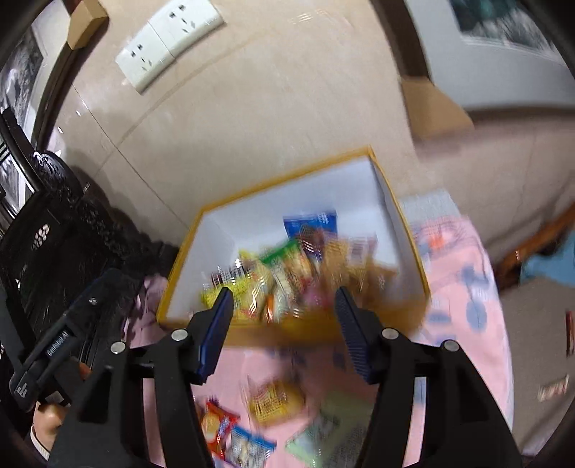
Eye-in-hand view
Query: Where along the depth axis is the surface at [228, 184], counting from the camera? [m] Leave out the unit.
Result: 0.37
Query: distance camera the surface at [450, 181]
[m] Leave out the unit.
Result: 0.31
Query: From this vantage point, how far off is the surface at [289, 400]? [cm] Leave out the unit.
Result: 20
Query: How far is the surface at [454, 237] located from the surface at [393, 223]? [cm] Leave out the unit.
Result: 10
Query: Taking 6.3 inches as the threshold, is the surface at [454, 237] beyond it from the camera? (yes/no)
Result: yes
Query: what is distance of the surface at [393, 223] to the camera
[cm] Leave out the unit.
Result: 31
